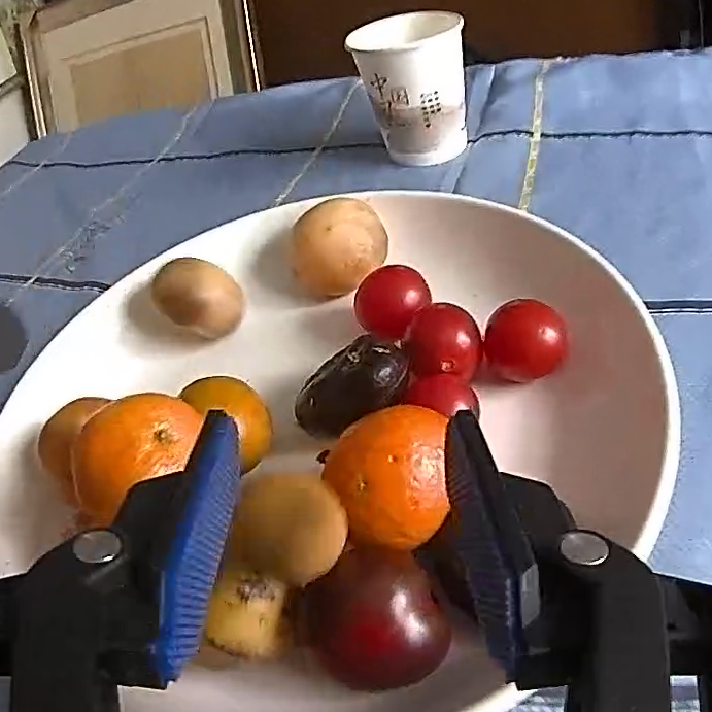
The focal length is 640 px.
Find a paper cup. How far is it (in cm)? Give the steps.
Position in the image: (410, 97)
Edges: (365, 90), (465, 87)
Size in pixels = sqrt((465 - 365)^2 + (90 - 87)^2) = 100 px
Actual size ≈ 6.1 cm
Distance = focal length * actual size / size in pixels = 640 * 6.1 / 100 = 39.0 cm
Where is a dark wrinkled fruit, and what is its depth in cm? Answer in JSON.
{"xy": [353, 385], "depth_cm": 20.9}
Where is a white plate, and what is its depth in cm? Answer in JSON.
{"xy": [609, 442], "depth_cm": 18.5}
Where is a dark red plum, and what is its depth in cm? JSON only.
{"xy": [379, 617], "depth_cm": 13.7}
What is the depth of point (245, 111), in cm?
53.6
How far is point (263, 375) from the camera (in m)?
0.27
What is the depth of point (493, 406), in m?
0.23
